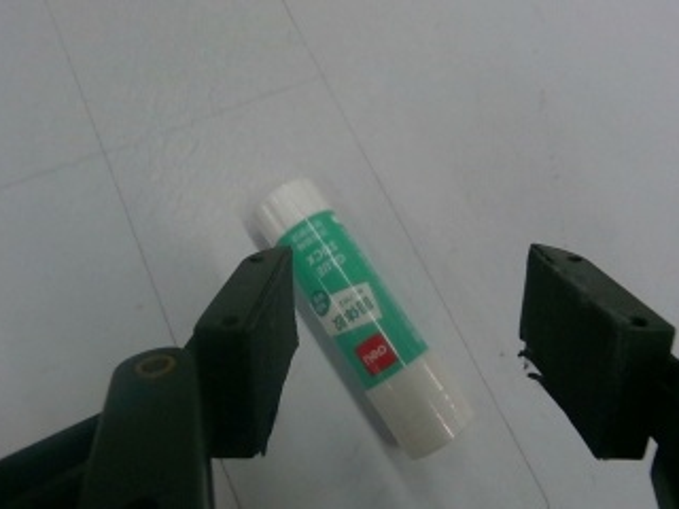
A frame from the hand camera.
what depth is the glue stick at pixel column 366, row 323 at

The glue stick at pixel column 366, row 323 sits about 14.7 cm away.

Can you tell me which is farther away, the spot at pixel column 35, row 160 or the spot at pixel column 368, row 353?

Farther: the spot at pixel column 35, row 160

i need the depth for the spot at pixel column 550, row 469

It's roughly 16.4 cm from the lens.

dist the spot at pixel column 550, row 469 to the glue stick at pixel column 366, row 323?

Approximately 9.1 cm.

Compute the norm of the vector from the spot at pixel column 368, row 353 to the spot at pixel column 605, row 306.

Best guess: 8.5 cm.

Need the camera-distance difference: the spot at pixel column 648, row 28 minus the spot at pixel column 605, row 306.

14.1 cm behind.

